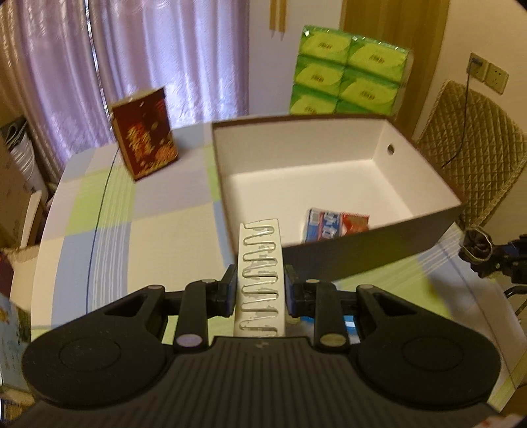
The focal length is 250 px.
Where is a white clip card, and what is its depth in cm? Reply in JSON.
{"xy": [262, 279], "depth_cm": 12.4}
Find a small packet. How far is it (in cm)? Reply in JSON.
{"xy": [337, 225], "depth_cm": 34.7}
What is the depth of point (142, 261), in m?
0.33
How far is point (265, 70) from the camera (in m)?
1.02
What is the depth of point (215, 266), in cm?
33.3
